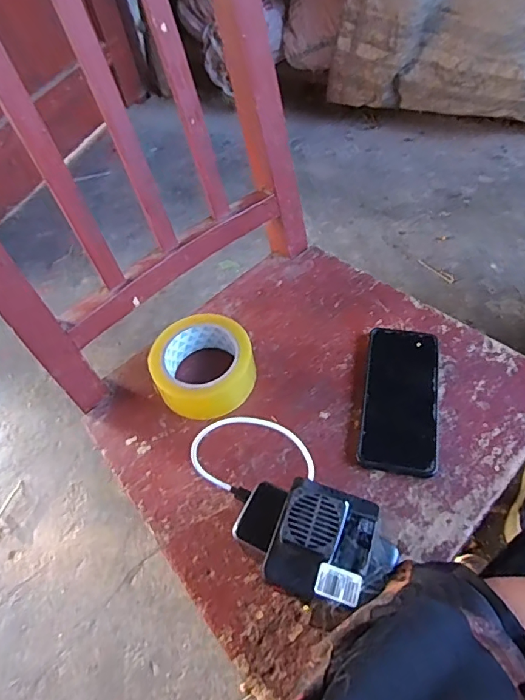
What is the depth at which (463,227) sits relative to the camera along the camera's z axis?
132.9 centimetres

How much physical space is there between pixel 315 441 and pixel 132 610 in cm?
58.0

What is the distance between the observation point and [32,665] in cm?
83.3

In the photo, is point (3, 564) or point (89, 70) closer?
point (89, 70)

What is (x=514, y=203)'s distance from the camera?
1.364 meters

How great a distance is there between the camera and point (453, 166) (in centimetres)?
146.9

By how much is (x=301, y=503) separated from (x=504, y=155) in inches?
60.80

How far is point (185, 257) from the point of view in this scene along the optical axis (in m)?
0.543

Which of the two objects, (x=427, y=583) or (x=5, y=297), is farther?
(x=5, y=297)

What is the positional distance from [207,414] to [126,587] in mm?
545

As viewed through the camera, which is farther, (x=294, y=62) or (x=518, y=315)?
(x=294, y=62)

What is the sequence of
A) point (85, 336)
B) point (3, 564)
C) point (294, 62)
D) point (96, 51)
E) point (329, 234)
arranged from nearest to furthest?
point (96, 51) < point (85, 336) < point (3, 564) < point (329, 234) < point (294, 62)

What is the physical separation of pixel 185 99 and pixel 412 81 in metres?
1.297

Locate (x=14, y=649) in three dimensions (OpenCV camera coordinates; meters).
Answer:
(-0.401, 0.485, 0.849)

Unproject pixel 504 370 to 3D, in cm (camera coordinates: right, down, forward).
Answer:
(27.0, 2.2, 52.1)

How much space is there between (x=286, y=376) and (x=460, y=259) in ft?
3.033

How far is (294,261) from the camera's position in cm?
64.5

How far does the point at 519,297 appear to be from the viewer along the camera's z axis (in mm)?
1160

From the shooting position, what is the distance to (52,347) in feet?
1.580

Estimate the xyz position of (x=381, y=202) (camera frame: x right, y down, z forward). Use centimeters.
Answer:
(36.2, -44.8, 140.2)

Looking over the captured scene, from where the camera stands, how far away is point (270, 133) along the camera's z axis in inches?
20.44

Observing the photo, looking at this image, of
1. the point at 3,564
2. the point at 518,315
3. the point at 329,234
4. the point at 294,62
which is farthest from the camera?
the point at 294,62

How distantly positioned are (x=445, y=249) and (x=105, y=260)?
41.30 inches
